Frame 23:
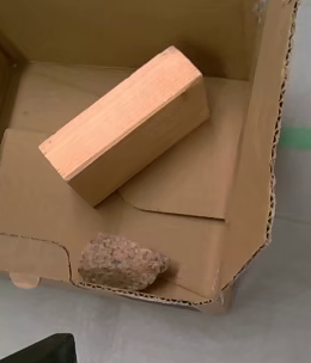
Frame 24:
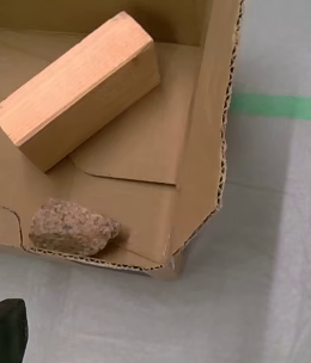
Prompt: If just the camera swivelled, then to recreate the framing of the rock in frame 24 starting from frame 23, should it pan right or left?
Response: right

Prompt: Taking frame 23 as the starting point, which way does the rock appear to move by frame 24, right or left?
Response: left

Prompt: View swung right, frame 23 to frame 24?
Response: yes

